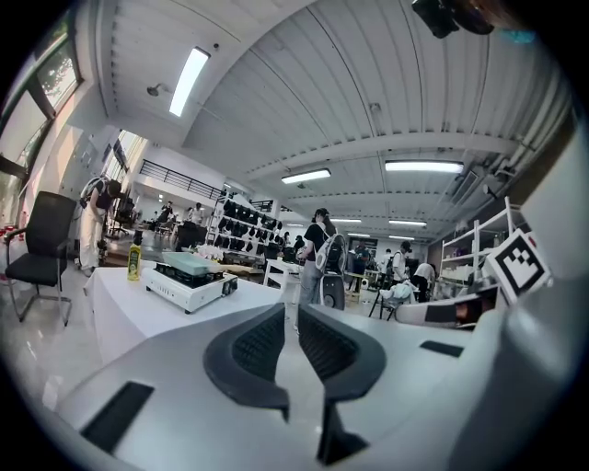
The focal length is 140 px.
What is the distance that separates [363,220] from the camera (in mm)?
4743

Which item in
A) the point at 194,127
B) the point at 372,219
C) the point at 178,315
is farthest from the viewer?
the point at 372,219

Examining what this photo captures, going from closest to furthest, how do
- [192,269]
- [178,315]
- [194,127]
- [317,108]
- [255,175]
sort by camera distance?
[178,315]
[192,269]
[317,108]
[194,127]
[255,175]

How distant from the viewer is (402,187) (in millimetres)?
2760

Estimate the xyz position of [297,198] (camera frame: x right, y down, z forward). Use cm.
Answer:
(15.8, -131.1, 474.7)

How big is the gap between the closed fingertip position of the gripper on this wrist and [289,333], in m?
1.868

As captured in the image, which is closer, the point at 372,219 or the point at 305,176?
the point at 305,176

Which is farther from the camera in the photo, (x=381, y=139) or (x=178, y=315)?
(x=381, y=139)

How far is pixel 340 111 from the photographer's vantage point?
1.471 metres

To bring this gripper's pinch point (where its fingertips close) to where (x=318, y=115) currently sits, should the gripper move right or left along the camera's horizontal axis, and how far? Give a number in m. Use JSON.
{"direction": "right", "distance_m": 0.363}

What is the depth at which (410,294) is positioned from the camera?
167.9 cm

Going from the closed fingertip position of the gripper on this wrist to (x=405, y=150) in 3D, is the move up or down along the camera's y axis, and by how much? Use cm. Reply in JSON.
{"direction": "up", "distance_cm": 147.5}

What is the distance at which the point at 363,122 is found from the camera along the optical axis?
1534 millimetres

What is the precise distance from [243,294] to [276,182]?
387.5cm

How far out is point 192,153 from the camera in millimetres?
2637

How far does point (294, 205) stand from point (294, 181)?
168.4 cm

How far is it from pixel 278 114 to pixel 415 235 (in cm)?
575.1

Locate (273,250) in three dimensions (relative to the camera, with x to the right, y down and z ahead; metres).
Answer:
(-0.479, 0.369, 3.406)

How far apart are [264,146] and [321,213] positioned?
2011 millimetres

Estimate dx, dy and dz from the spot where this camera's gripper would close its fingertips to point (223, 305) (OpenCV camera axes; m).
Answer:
(-0.276, 0.216, 0.360)

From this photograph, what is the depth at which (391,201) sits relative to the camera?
356.0cm

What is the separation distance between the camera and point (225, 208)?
2951 millimetres

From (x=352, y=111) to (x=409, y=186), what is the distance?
2353 mm

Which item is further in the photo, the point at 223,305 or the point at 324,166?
the point at 324,166

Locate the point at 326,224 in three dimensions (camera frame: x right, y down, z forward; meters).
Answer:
(0.408, -0.146, 1.689)

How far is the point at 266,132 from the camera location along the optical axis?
2135 mm

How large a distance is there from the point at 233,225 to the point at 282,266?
6.484 feet
